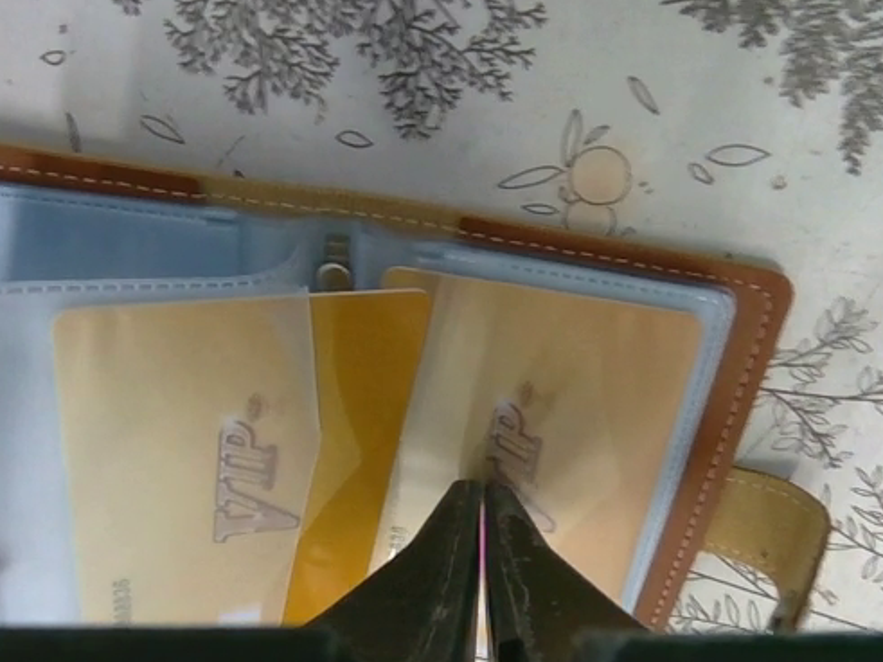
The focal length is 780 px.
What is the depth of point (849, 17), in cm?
11.3
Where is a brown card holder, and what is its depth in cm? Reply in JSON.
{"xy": [772, 533], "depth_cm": 15.6}
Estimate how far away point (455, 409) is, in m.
0.142
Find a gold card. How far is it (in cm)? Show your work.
Position in the image: (554, 369)
Edge pixels: (407, 416), (665, 457)
Size in pixels = √((665 - 407)² + (457 - 416)²) = 261 px
Actual size ≈ 4.9 cm
Distance from the camera = focal length · actual size / size in pixels = 780 · 4.9 / 261 = 14.6 cm
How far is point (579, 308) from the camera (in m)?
0.133
